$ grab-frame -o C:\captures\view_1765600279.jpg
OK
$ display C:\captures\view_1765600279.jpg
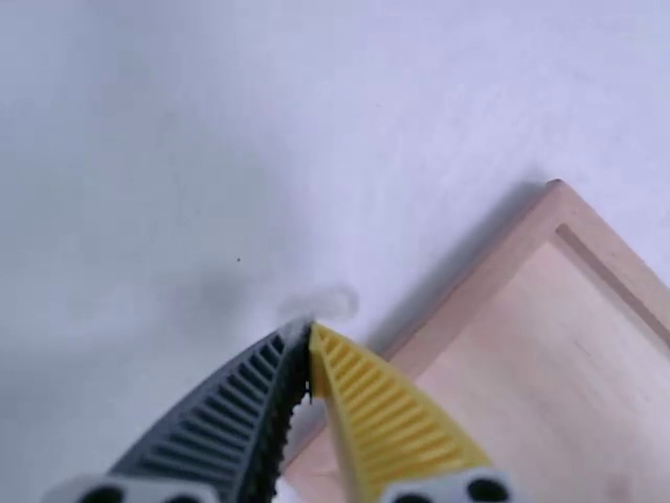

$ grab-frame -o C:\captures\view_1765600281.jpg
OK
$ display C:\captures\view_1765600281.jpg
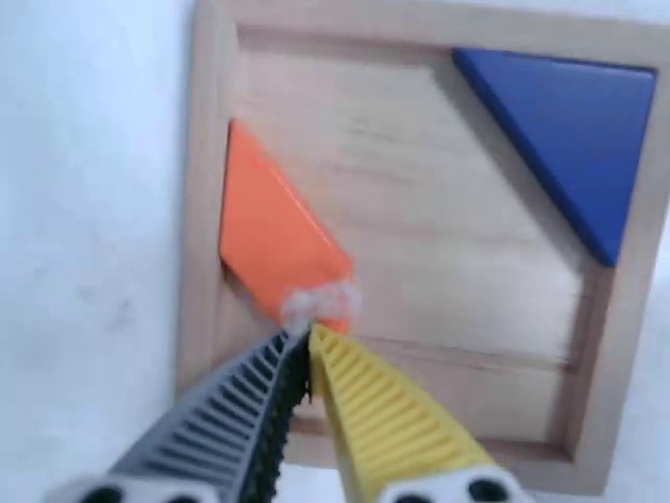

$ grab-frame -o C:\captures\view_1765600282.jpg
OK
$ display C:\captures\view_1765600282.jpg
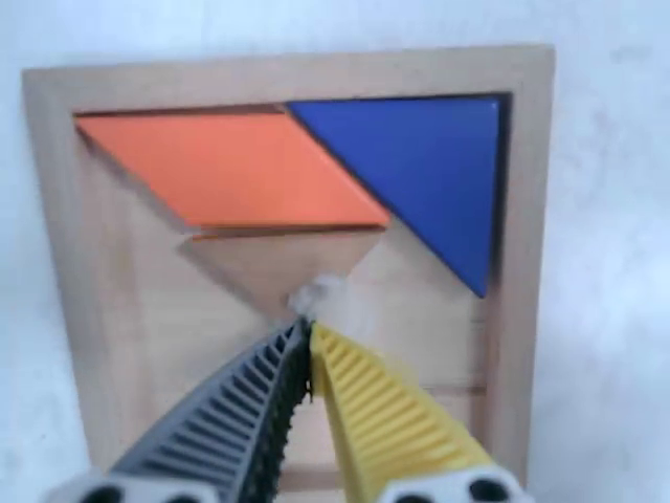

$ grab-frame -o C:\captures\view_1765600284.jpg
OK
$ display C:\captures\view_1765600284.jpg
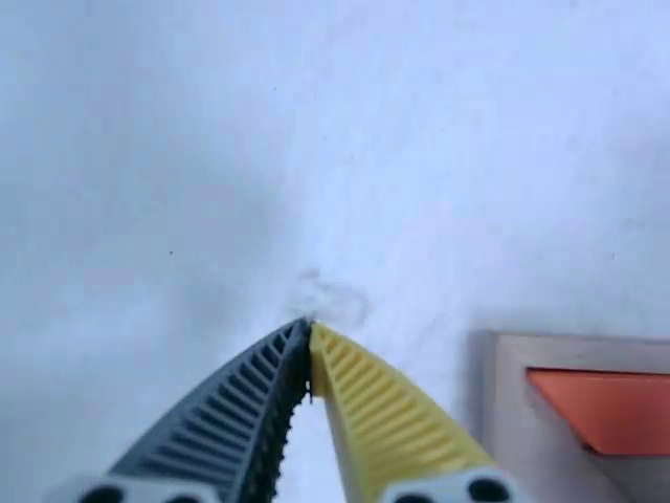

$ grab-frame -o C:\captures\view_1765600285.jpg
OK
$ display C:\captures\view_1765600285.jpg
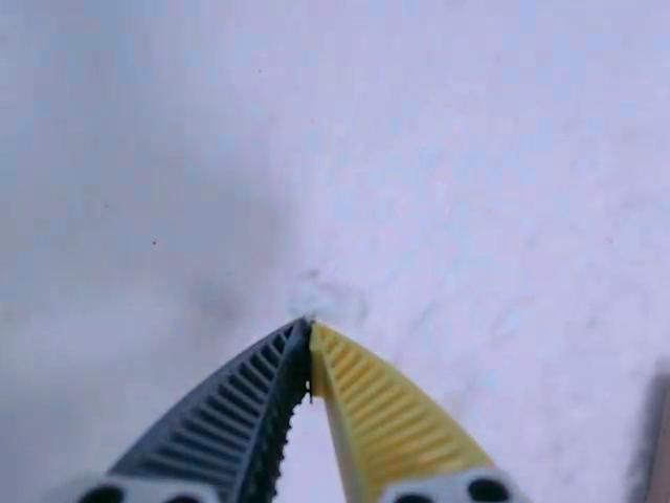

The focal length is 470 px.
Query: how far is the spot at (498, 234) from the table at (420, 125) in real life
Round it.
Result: 4 cm
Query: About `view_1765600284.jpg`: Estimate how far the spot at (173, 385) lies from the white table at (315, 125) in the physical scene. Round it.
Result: 10 cm
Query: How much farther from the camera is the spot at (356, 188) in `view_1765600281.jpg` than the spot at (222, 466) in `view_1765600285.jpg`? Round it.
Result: 4 cm
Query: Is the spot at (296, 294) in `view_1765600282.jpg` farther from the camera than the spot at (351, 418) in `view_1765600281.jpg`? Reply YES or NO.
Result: YES
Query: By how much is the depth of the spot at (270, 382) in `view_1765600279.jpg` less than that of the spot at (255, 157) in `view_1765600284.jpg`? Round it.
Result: 5 cm
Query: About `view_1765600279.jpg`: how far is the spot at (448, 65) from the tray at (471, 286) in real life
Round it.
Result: 7 cm
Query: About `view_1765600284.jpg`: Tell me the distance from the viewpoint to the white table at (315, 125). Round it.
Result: 16 cm
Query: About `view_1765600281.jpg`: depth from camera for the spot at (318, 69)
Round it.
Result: 12 cm
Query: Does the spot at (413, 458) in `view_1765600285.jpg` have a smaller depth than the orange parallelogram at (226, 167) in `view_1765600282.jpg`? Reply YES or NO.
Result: YES
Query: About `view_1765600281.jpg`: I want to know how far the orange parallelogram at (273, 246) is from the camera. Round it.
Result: 12 cm
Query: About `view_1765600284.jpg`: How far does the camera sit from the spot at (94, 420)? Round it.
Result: 15 cm
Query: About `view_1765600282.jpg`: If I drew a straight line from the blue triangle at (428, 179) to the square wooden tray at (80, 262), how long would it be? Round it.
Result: 9 cm
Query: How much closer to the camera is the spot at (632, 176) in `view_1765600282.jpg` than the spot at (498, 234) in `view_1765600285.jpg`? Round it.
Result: 4 cm
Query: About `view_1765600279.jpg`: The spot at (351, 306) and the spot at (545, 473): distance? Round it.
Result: 8 cm
